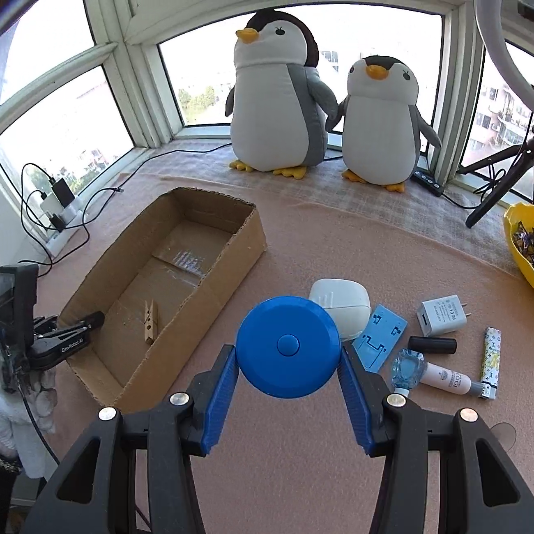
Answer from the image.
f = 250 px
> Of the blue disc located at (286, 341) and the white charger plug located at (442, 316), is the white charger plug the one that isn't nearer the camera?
yes
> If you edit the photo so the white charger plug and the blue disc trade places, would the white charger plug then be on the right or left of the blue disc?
left
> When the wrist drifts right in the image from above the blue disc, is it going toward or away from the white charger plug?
toward
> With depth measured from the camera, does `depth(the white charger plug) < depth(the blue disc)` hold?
no
